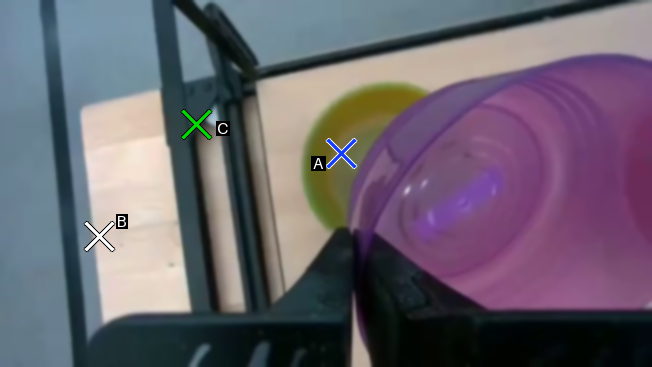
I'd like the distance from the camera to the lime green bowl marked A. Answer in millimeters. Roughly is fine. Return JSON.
{"result_mm": 236}
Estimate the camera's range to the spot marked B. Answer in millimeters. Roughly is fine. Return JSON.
{"result_mm": 353}
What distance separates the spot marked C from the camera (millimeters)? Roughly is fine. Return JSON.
{"result_mm": 318}
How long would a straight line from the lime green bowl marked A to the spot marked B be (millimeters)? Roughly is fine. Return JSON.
{"result_mm": 293}
